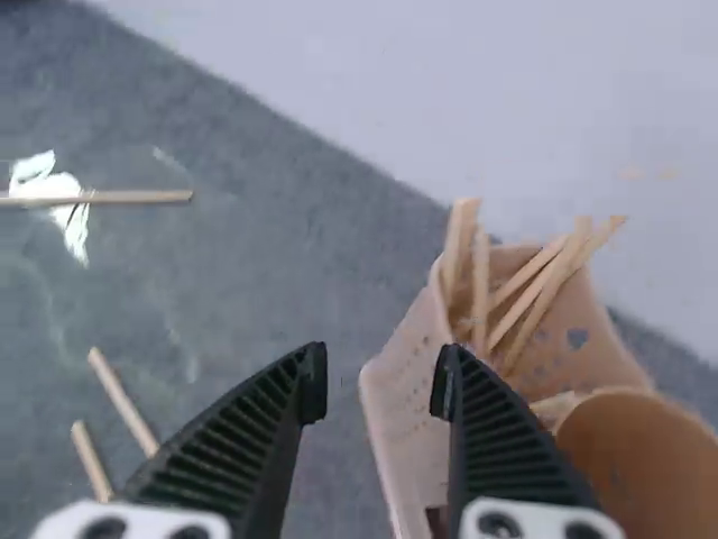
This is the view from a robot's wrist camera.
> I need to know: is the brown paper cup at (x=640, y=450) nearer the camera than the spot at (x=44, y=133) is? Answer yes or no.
Yes.
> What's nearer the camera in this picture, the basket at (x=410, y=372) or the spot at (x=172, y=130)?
The basket at (x=410, y=372).
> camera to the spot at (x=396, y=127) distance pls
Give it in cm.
Around 37.4 cm.
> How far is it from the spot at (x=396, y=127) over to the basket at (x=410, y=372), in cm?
Around 19.2 cm.
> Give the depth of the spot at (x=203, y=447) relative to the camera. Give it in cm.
Around 9.0 cm.
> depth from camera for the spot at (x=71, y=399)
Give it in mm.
Around 302 mm.
